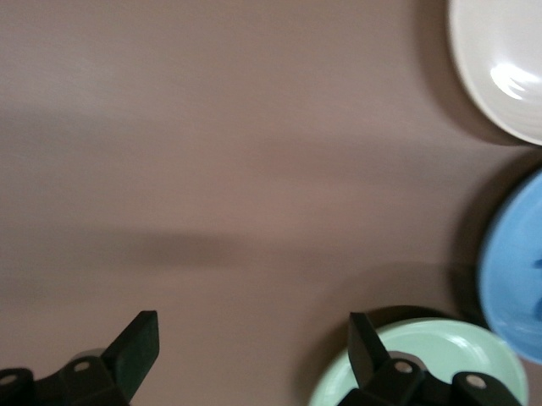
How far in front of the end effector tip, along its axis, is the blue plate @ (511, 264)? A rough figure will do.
11 centimetres
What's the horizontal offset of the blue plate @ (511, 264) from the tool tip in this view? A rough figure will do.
right 21 centimetres
